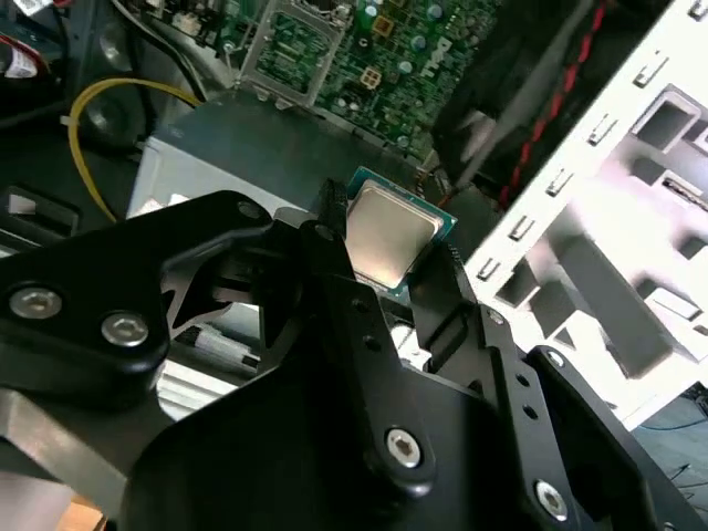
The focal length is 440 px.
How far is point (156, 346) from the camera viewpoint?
65 millimetres

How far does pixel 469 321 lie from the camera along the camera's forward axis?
0.120 meters

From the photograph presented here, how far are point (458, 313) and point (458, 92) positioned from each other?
16.5cm

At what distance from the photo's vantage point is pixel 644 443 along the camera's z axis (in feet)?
5.848

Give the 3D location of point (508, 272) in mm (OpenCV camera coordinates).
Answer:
(65, 4, 183)

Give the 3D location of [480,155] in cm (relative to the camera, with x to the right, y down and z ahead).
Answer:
(5.0, -4.2, 17.2)

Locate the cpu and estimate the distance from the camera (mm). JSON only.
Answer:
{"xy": [384, 231], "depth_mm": 149}

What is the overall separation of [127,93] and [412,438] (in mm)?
337

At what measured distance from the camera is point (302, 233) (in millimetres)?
109

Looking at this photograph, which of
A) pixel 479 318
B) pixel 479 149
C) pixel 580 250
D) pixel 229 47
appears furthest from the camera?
pixel 580 250

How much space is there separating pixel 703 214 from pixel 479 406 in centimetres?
36.3

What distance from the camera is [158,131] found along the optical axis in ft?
0.596

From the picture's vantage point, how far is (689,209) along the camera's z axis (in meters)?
0.339

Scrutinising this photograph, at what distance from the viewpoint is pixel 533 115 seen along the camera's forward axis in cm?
16.3

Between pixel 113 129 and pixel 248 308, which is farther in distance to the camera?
pixel 113 129

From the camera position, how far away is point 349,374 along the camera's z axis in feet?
0.234

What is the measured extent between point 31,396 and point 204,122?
0.176m

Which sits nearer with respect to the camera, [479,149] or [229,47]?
[479,149]
